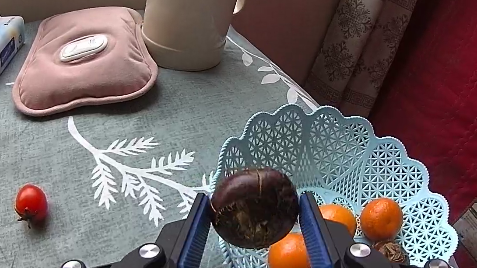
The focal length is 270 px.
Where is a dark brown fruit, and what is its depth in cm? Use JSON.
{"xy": [255, 207], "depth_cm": 10.7}
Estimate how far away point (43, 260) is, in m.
0.13
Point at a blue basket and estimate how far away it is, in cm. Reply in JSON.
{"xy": [345, 144], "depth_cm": 26.6}
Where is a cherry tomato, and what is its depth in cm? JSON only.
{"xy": [31, 202], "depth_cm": 13.6}
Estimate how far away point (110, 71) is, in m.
0.24
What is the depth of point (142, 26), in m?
0.33
